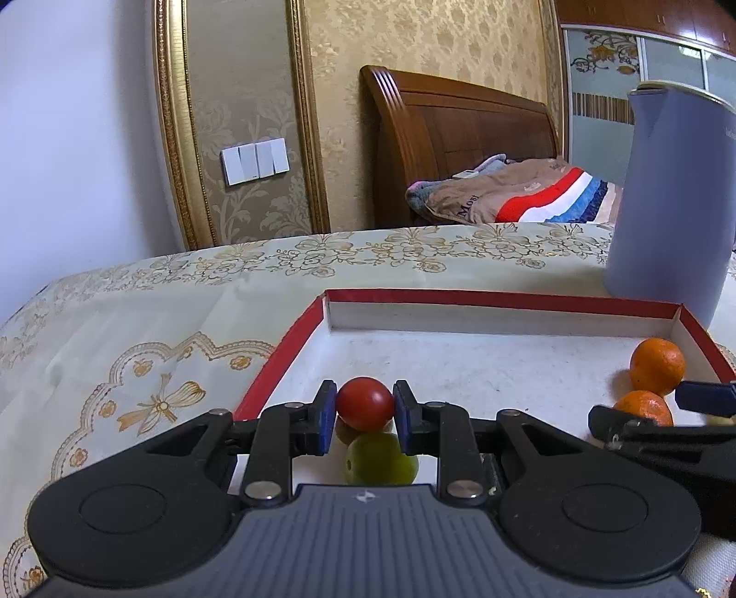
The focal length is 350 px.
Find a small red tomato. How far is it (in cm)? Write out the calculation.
Position in the image: (364, 399)
Edges: (343, 385), (386, 423)
Apparent span = √((386 − 343)² + (423 − 385)²) = 57 px
Actual span ≈ 2.4 cm
Depth = focal length × actual span ÷ apparent span = 350 × 2.4 ÷ 57 = 14.7 cm
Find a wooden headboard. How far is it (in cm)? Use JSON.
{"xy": [440, 127], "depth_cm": 114.2}
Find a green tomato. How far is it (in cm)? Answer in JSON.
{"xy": [374, 459], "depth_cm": 14.0}
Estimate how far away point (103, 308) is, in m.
0.36
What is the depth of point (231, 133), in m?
0.70
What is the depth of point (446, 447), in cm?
7.9
